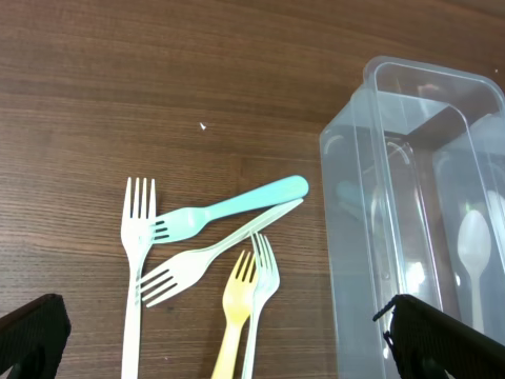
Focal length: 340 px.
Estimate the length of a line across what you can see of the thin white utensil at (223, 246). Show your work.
Physical span ≈ 15.5 cm
Opposite edges: (150, 290), (302, 199)
Span in pixels = √((302 - 150)² + (290 - 199)²) = 177 px
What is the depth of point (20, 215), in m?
0.260
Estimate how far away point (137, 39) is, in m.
0.337
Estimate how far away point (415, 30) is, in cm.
43.6
